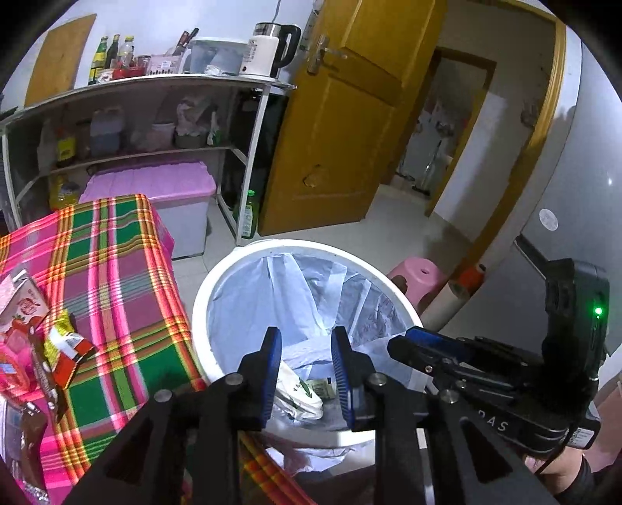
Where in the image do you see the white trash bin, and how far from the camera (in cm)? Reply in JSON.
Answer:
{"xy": [202, 311], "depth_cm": 19.0}

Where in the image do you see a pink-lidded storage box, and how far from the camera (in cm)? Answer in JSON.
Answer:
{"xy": [163, 190], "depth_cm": 67.9}

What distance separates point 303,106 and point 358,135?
1.290ft

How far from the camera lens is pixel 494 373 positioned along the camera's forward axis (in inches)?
5.26

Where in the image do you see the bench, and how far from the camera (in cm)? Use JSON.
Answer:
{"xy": [117, 272], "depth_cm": 19.5}

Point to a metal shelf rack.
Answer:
[156,82]

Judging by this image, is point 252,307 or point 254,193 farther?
point 254,193

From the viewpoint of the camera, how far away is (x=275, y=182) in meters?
0.992

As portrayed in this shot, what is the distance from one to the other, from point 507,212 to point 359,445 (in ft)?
3.844

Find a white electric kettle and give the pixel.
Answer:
(268,51)

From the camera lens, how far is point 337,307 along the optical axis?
346mm

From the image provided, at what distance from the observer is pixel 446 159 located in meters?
2.771

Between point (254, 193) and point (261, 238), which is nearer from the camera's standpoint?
point (254, 193)

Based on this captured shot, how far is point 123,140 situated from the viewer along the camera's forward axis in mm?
675

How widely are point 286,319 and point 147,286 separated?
203 millimetres

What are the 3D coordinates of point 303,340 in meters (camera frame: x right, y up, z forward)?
(-0.009, -0.108, 0.366)

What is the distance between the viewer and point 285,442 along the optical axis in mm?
135

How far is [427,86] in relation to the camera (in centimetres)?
181.0

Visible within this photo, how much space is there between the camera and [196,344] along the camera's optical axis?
16.6 cm

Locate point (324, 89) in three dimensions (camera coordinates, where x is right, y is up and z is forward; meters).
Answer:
(0.067, 0.748, 0.773)

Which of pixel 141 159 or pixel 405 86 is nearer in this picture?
pixel 141 159

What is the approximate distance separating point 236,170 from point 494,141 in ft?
7.454

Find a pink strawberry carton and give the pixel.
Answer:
(23, 307)
